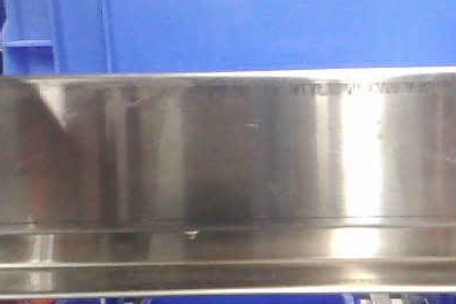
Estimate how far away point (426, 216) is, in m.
0.250
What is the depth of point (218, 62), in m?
0.299
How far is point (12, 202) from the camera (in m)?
0.249
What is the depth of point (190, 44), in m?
0.296
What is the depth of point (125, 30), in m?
0.295
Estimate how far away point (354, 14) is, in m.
0.291
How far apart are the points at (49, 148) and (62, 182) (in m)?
0.016
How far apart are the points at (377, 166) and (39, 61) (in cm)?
18.9
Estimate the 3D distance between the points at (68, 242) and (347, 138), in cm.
15.2
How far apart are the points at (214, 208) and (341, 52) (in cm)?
11.0
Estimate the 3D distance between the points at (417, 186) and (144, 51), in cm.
15.8
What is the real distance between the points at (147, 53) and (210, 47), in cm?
3.4
